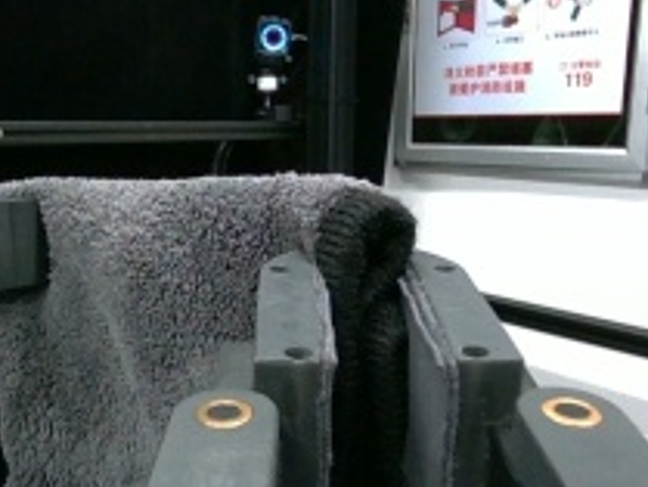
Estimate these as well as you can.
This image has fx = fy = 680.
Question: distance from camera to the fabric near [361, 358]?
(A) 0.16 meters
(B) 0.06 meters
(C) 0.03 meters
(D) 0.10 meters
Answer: (D)

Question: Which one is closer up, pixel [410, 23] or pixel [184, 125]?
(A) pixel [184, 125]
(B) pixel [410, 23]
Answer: (A)

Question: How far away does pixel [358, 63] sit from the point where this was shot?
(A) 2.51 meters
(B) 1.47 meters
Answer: (B)

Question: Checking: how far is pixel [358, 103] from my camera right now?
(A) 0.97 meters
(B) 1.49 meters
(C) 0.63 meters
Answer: (B)

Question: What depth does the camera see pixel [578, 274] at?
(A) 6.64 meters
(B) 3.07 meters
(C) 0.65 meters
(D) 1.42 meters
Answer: (D)

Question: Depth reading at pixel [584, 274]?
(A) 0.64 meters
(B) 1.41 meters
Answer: (B)

